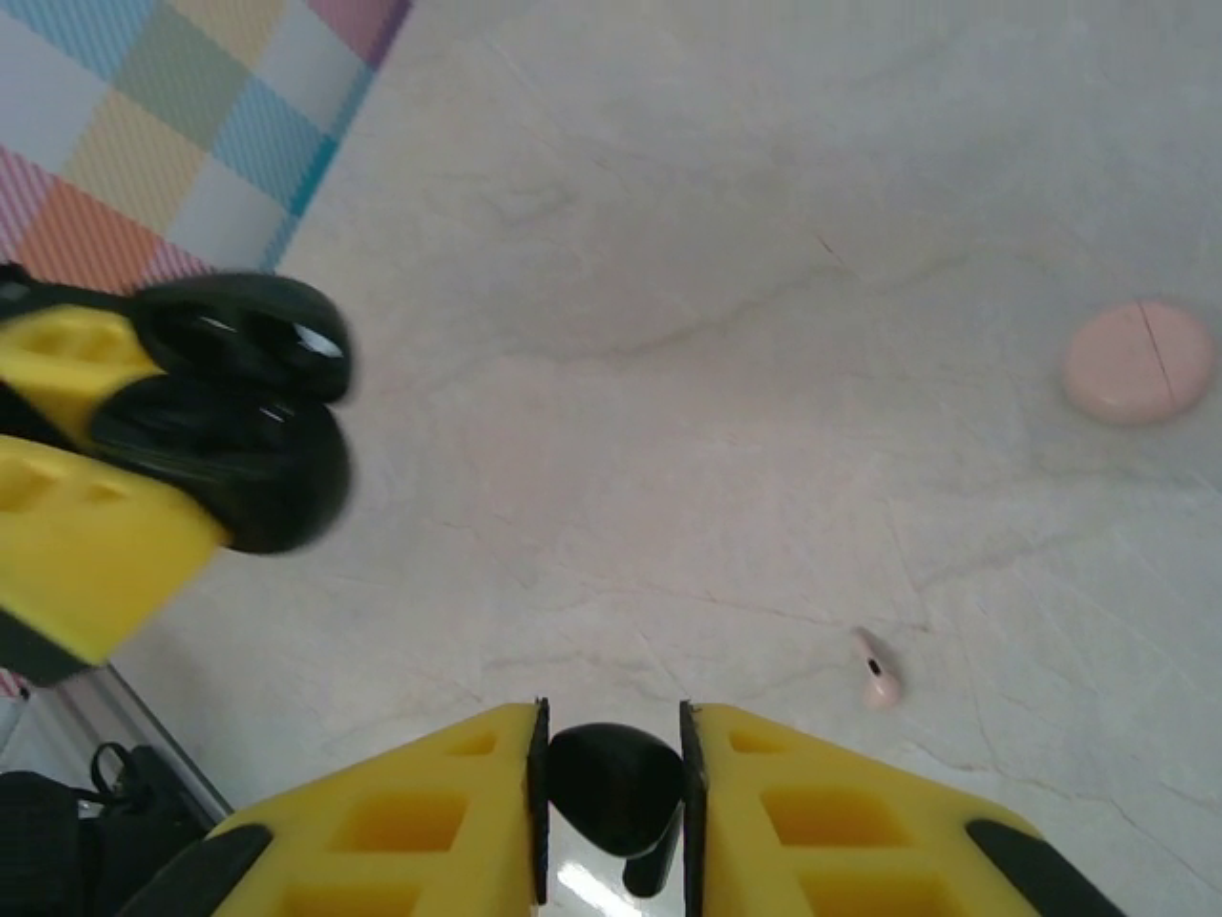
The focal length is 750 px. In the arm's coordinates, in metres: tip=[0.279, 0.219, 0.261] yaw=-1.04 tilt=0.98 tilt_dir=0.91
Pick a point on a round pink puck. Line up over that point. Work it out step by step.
Round pink puck: pixel (1138, 362)
Where the gripper would land: (614, 744)
Offset right in the image ≈ 0.107 m
Offset up in the image ≈ 0.143 m
Image right, in the arm's axes = (cos(yaw), sin(yaw)) = (cos(-1.04), sin(-1.04)) = (0.506, -0.862)
Image up, in the arm's axes = (-sin(yaw), cos(yaw)) = (0.862, 0.506)
Move = offset right · image right + offset up · image up = 0.107 · (0.506, -0.862) + 0.143 · (0.862, 0.506) = (0.177, -0.020) m
Target = tip + move = (0.279, 0.219) + (0.177, -0.020) = (0.456, 0.199) m
Length of the move = √(0.177² + (-0.020)²) = 0.178 m
Lined up to begin with (within 0.02 m)? 0.178 ≥ 0.02, so no
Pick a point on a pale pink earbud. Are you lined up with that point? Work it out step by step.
Pale pink earbud: pixel (884, 688)
Where the gripper would land: (614, 744)
Offset right in the image ≈ -0.008 m (measured in the arm's xy plane; from this camera angle, the point appears right of the landing spot)
Offset up in the image ≈ 0.034 m
Image right, in the arm's axes = (cos(yaw), sin(yaw)) = (cos(-1.04), sin(-1.04)) = (0.506, -0.862)
Image up, in the arm's axes = (-sin(yaw), cos(yaw)) = (0.862, 0.506)
Move = offset right · image right + offset up · image up = -0.008 · (0.506, -0.862) + 0.034 · (0.862, 0.506) = (0.025, 0.024) m
Target = tip + move = (0.279, 0.219) + (0.025, 0.024) = (0.304, 0.243) m
Length of the move = √(0.025² + 0.024²) = 0.035 m
Lined up (within 0.02 m)? 0.035 ≥ 0.02, so no
